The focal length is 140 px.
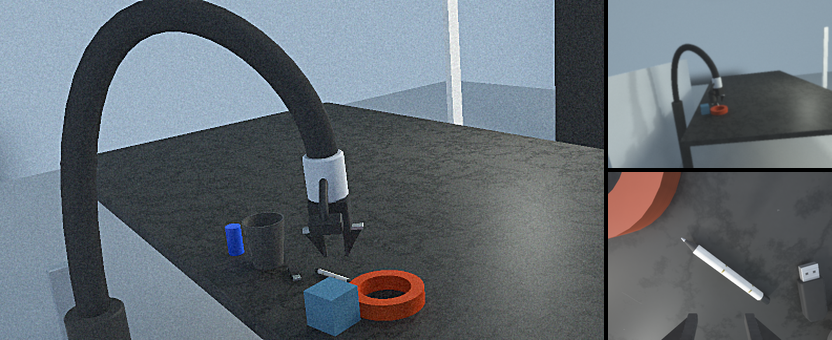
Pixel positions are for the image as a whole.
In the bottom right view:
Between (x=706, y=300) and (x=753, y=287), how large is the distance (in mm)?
43

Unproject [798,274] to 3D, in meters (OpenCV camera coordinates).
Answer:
(0.063, 0.015, 0.109)

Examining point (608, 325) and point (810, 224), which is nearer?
point (810, 224)

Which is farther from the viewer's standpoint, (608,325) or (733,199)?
(608,325)

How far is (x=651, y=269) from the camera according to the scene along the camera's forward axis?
0.364ft

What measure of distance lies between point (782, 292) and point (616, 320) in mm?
154

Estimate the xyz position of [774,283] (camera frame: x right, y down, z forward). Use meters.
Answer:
(0.045, 0.022, 0.112)

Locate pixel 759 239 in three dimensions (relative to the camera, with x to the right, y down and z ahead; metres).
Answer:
(0.029, -0.012, 0.100)

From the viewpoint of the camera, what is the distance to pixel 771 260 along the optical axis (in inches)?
4.15

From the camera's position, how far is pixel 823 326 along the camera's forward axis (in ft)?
0.411

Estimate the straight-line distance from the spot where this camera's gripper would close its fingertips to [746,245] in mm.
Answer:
53

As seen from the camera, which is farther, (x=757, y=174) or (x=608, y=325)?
(x=608, y=325)

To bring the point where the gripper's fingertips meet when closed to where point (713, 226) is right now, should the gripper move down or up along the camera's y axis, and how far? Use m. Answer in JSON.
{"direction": "up", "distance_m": 0.060}

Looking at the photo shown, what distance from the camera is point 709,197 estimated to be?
92 millimetres

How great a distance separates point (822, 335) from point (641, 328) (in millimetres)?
172

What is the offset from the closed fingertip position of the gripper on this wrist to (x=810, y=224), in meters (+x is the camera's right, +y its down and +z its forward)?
(0.062, -0.061, 0.009)

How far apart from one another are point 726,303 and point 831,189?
0.112m

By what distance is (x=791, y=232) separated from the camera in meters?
0.098

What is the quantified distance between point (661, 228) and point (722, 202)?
0.047 meters

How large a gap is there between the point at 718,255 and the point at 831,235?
0.271 feet

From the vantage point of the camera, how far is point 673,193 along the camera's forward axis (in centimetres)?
8.9

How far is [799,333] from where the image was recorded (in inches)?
5.08

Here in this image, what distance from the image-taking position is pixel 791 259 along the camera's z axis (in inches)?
4.13

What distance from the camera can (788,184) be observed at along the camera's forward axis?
0.088 m

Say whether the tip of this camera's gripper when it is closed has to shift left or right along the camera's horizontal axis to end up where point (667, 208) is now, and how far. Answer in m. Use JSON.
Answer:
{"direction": "left", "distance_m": 0.037}
